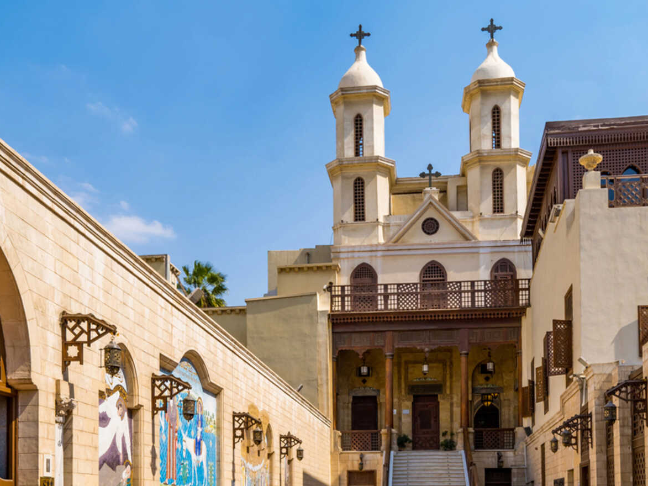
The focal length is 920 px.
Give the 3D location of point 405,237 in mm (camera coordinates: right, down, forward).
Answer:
(3107, -222, 35030)

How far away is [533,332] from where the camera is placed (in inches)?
1105

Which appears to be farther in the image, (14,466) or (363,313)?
(363,313)

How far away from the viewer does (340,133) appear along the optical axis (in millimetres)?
36433

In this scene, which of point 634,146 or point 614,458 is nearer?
point 614,458

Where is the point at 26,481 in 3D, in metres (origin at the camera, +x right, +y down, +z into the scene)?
(-2.60, 2.09, 8.04)

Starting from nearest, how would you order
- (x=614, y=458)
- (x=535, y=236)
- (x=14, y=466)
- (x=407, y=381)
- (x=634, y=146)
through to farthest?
(x=14, y=466) < (x=614, y=458) < (x=634, y=146) < (x=535, y=236) < (x=407, y=381)

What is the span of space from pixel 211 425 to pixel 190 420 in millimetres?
1738

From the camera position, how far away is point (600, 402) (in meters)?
14.9

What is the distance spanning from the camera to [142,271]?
459 inches

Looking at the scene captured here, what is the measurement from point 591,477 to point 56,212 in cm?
1042

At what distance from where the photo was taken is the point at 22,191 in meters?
8.18

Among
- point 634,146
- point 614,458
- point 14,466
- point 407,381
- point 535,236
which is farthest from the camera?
point 407,381

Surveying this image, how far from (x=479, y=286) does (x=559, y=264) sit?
11392mm

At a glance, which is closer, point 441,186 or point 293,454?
point 293,454

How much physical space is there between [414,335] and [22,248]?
24.2m

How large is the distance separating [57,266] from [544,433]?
17424 mm

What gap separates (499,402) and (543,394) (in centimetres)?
1032

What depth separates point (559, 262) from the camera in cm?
2061

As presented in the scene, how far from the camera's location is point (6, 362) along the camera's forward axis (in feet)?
26.1

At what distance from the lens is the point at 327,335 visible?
31.6 metres

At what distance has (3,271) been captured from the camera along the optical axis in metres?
7.75

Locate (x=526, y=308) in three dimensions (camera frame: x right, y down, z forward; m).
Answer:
(6.73, 2.20, 30.44)
